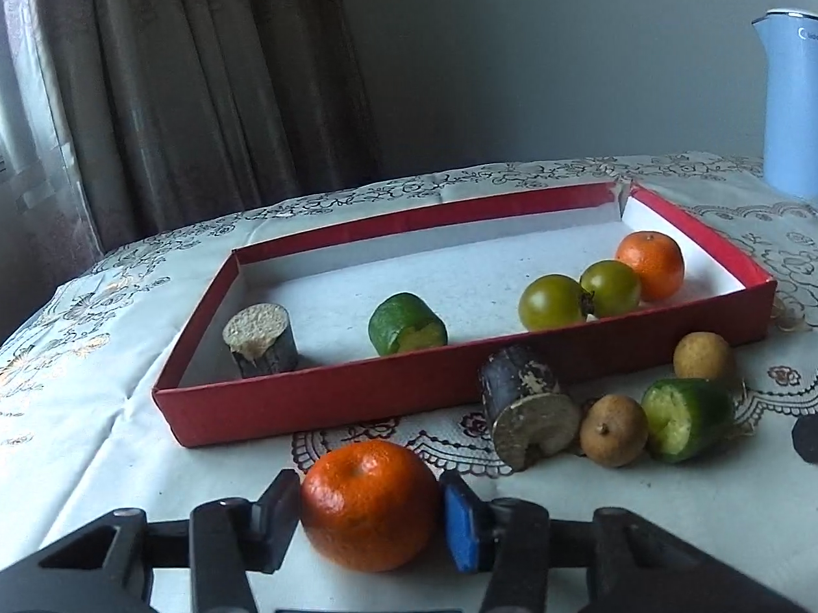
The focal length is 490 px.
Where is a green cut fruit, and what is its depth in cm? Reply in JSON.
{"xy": [402, 324], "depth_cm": 21.5}
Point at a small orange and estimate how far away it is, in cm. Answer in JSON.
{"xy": [369, 497], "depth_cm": 12.5}
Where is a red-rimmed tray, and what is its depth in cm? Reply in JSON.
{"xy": [467, 257], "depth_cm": 33.3}
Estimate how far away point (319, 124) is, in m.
1.082
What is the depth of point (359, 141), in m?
1.224
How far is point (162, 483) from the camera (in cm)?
20.2
